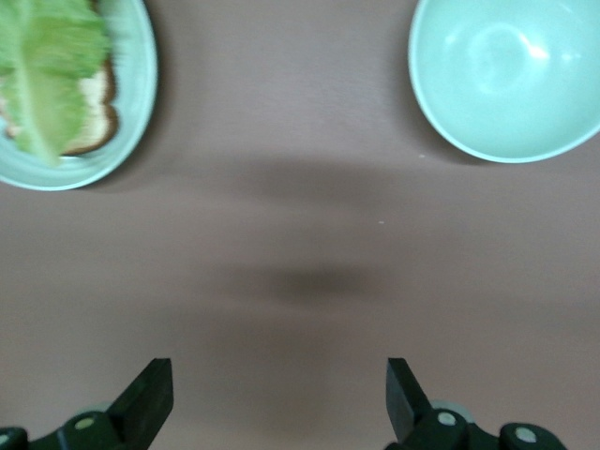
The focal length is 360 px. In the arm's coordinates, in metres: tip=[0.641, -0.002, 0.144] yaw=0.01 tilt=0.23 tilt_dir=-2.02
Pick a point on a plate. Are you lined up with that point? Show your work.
Plate: at (127, 21)
Going straight down, the gripper lands at: (308, 250)
Gap right in the image ≈ -0.131 m
Gap up in the image ≈ 0.181 m
Image right, in the arm's axes = (cos(yaw), sin(yaw)) = (cos(0.01), sin(0.01)) = (1.000, 0.010)
Image up, in the arm's axes = (-sin(yaw), cos(yaw)) = (-0.010, 1.000)
Move = gap right × image right + gap up × image up = -0.131 × (1.000, 0.010) + 0.181 × (-0.010, 1.000) = (-0.133, 0.180) m
Target = tip + move = (0.641, -0.002) + (-0.133, 0.180) = (0.508, 0.178) m
Length of the move = √((-0.133)² + 0.180²) = 0.224 m
Lined up (within 0.02 m)? 0.224 ≥ 0.02, so no
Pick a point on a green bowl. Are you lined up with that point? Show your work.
Green bowl: at (504, 70)
Going straight down, the gripper lands at: (308, 250)
Gap right in the image ≈ 0.141 m
Gap up in the image ≈ 0.139 m
Image right, in the arm's axes = (cos(yaw), sin(yaw)) = (cos(0.01), sin(0.01)) = (1.000, 0.010)
Image up, in the arm's axes = (-sin(yaw), cos(yaw)) = (-0.010, 1.000)
Move = gap right × image right + gap up × image up = 0.141 × (1.000, 0.010) + 0.139 × (-0.010, 1.000) = (0.140, 0.140) m
Target = tip + move = (0.641, -0.002) + (0.140, 0.140) = (0.781, 0.138) m
Length of the move = √(0.140² + 0.140²) = 0.198 m
Lined up (within 0.02 m)? 0.198 ≥ 0.02, so no
